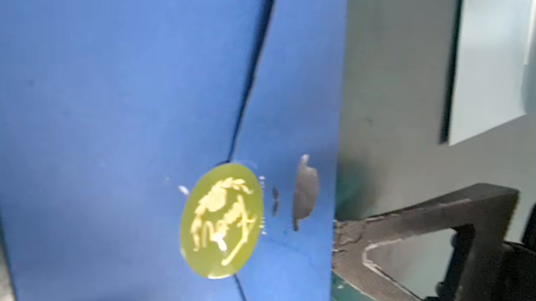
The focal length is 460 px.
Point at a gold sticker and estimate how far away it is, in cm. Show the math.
Position in the image: (225, 203)
Edges: (208, 277), (237, 163)
Span in the image = √((237 − 208)² + (277 − 163)²) = 118 px
Real span ≈ 3.1 cm
Distance from the camera = focal length × real span ÷ span in the image = 460 × 3.1 ÷ 118 = 12.1 cm
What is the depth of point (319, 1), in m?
0.136
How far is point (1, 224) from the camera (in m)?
0.088
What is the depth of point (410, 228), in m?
0.170
